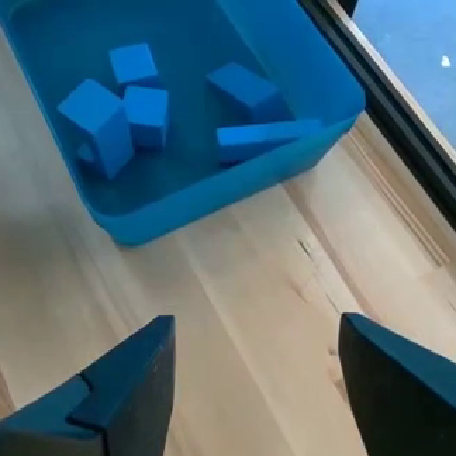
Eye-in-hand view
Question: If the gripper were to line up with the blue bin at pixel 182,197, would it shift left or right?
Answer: Left

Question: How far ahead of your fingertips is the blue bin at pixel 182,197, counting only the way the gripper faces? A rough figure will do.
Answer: ~0.16 m

